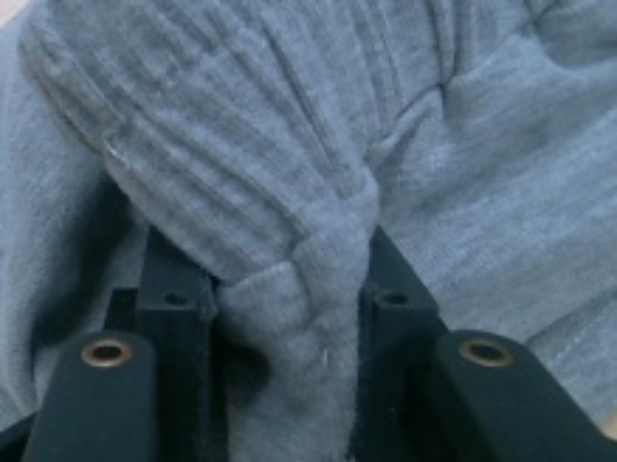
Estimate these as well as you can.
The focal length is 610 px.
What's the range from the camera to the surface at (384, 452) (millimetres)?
80

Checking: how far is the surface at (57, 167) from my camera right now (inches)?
3.5

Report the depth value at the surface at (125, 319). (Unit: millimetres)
79

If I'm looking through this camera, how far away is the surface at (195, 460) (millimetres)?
76

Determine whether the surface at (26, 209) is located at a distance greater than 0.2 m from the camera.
No.

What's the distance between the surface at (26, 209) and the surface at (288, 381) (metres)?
0.047

